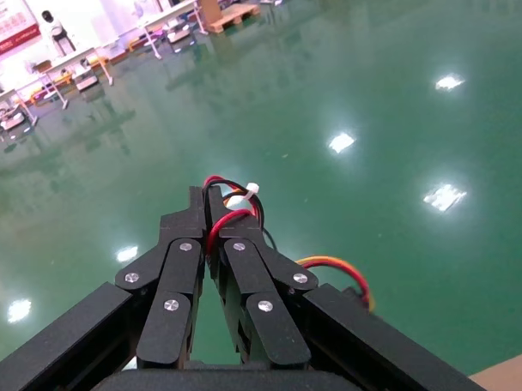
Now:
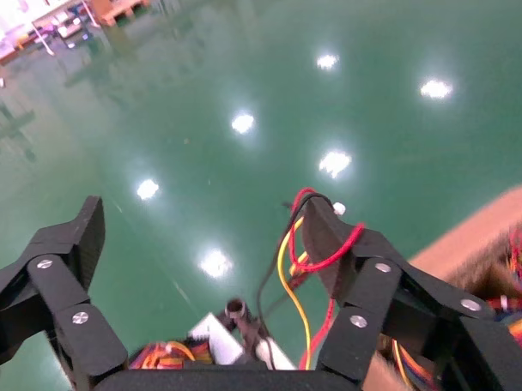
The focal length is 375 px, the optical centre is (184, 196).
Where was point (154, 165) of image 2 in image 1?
[244, 175]
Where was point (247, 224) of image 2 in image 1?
[336, 248]
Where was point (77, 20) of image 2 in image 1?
[186, 26]
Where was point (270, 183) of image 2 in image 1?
[366, 208]
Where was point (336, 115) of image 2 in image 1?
[454, 144]
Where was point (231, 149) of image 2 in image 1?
[326, 169]
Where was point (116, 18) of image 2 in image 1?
[224, 26]
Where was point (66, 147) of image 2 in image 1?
[161, 146]
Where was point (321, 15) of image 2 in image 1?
[448, 34]
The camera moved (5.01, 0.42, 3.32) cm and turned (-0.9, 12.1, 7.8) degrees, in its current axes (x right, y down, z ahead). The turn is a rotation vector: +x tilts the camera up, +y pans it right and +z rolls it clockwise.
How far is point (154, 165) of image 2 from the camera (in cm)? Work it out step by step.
Match in image 1: (244, 175)
Lens distortion: small
Corrected for the turn = (244, 175) rotated by (0.9, -12.1, -7.8) degrees = (161, 167)
Shift in x = 161 − 154 = 7 px, too small to triangulate
Depth ≈ 255.4 cm
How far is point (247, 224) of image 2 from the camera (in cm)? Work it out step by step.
Match in image 1: (336, 248)
Lens distortion: small
Corrected for the turn = (336, 248) rotated by (0.9, -12.1, -7.8) degrees = (255, 224)
Shift in x = 255 − 247 = 8 px, too small to triangulate
Depth ≈ 197.7 cm
